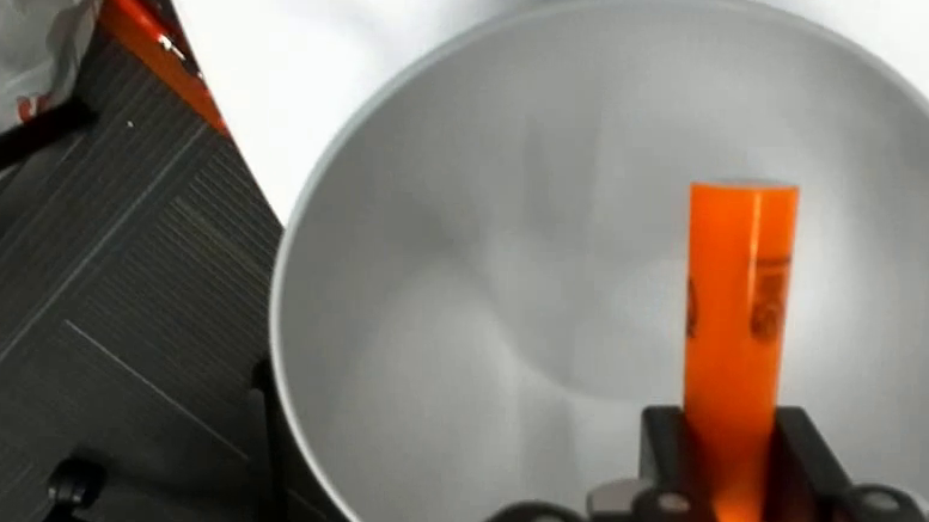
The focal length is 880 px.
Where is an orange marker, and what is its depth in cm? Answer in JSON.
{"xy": [739, 209], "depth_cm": 14.8}
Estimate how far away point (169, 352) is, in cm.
112.3
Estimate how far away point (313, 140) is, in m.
0.249
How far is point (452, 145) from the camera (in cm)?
21.1
